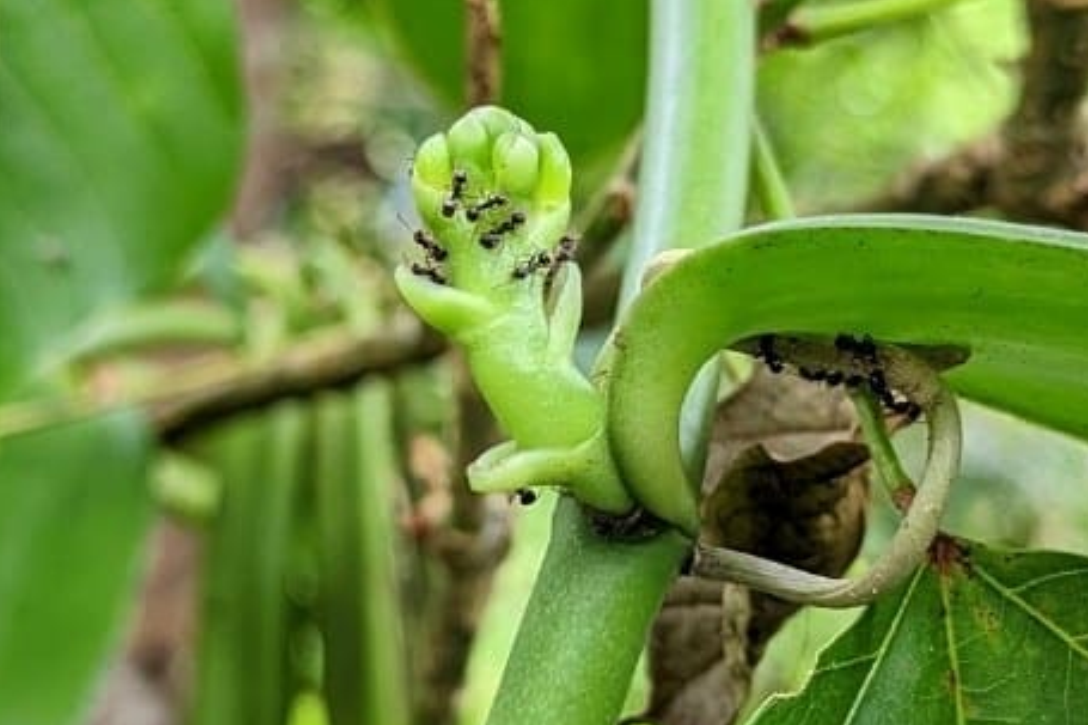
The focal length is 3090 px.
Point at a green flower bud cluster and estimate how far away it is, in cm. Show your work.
Pixel: (510, 297)
Edges: (462, 116), (558, 489)
Span in the image = sqrt((558 - 462)^2 + (489 - 116)^2) = 385 px
Actual span ≈ 3.2 cm
Depth = focal length * actual span / span in the image = 3090 * 3.2 / 385 = 25.7 cm
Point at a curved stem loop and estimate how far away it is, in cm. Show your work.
Pixel: (902, 539)
Edges: (783, 601), (960, 412)
Span in the image = sqrt((960 - 783)^2 + (601 - 412)^2) = 259 px
Actual span ≈ 2.2 cm
Depth = focal length * actual span / span in the image = 3090 * 2.2 / 259 = 26.2 cm
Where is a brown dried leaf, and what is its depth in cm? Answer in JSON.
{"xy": [766, 518], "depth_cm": 28.7}
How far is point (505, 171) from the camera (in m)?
0.254
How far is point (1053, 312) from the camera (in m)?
0.245
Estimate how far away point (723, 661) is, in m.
0.302
